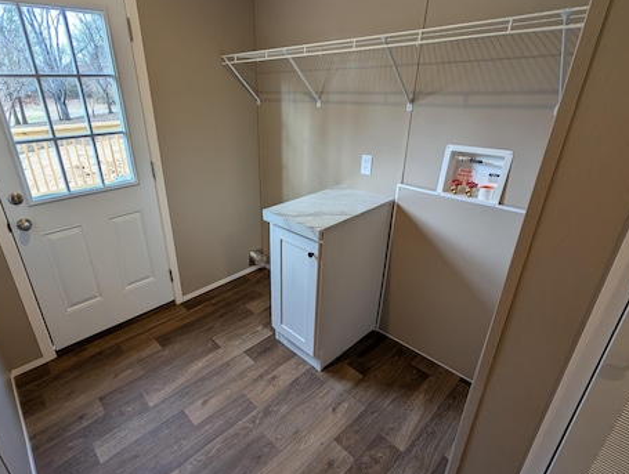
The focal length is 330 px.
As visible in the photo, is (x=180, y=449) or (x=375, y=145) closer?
(x=180, y=449)

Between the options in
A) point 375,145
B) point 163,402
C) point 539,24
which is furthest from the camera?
point 375,145

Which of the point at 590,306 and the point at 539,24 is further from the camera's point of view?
the point at 539,24

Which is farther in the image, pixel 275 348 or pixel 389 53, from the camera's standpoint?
pixel 275 348

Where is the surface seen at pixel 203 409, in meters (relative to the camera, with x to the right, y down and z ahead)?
(-0.58, 0.89, 1.64)

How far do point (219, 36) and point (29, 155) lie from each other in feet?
4.55

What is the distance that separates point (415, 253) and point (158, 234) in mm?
1669

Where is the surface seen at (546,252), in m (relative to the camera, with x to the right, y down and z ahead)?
(0.50, 0.03, 0.82)

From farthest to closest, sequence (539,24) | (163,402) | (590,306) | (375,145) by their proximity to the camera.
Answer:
1. (375,145)
2. (163,402)
3. (539,24)
4. (590,306)

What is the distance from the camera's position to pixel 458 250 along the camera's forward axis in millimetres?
1818

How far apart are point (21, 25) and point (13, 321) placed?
60.0 inches

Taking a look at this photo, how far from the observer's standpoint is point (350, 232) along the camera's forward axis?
5.79ft

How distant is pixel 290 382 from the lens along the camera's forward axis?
186 centimetres

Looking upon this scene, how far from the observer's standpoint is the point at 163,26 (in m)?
1.87

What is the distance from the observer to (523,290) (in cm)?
87

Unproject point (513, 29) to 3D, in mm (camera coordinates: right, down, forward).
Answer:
(770, -825, 1445)

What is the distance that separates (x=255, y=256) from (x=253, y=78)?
4.65 ft

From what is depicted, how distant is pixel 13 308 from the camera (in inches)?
63.5

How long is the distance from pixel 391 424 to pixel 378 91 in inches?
67.8

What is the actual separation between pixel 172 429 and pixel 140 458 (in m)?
0.17

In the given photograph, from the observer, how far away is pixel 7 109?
142 centimetres

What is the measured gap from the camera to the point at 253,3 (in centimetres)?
229

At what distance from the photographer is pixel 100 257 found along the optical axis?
6.33 feet
